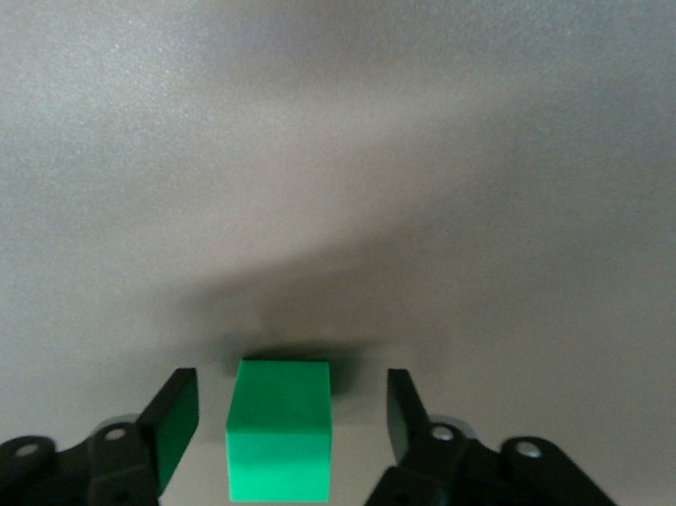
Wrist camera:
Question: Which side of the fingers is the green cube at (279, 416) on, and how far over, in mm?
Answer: Left: 3 millimetres

